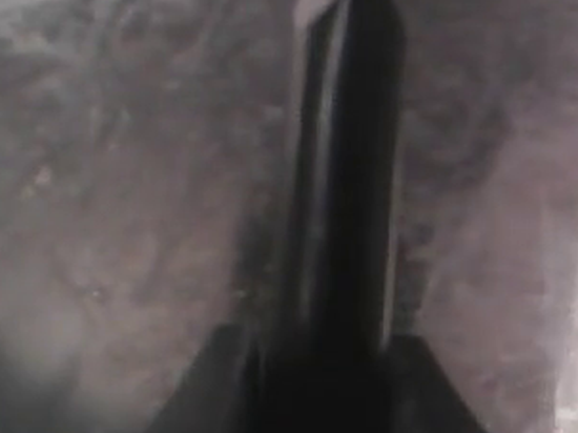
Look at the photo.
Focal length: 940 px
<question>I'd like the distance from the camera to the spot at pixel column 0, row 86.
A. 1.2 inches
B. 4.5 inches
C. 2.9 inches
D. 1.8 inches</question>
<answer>B. 4.5 inches</answer>
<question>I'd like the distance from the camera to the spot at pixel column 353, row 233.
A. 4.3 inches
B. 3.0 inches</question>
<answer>A. 4.3 inches</answer>
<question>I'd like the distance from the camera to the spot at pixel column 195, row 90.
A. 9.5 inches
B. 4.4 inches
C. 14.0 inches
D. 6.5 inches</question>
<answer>B. 4.4 inches</answer>
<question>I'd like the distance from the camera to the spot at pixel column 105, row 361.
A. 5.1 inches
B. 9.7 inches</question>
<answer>A. 5.1 inches</answer>
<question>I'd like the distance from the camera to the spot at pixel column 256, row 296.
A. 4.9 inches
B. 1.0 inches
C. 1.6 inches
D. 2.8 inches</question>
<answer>A. 4.9 inches</answer>
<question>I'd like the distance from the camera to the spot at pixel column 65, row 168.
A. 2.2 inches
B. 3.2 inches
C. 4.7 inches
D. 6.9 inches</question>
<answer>C. 4.7 inches</answer>
